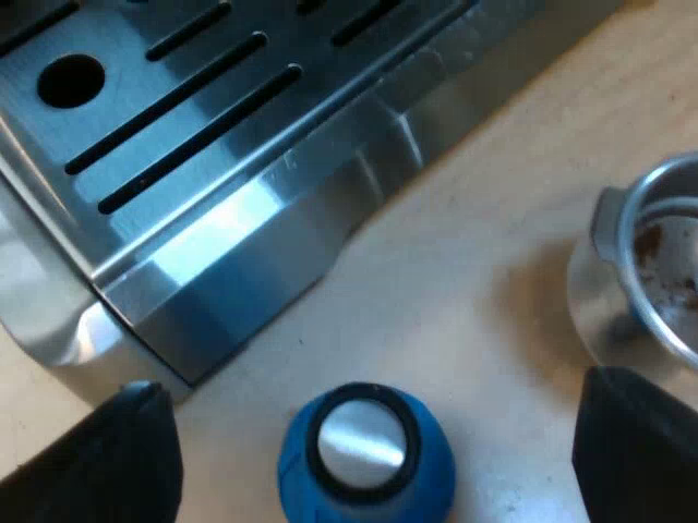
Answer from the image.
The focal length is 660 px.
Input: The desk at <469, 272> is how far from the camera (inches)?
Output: Close to 8.7 inches.
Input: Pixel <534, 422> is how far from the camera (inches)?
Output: Close to 8.0 inches.
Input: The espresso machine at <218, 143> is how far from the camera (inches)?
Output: Close to 7.0 inches.
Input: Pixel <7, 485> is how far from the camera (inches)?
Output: Close to 3.3 inches.
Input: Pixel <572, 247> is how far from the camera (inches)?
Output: Close to 8.8 inches.
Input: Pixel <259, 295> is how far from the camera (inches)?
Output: Close to 7.4 inches.
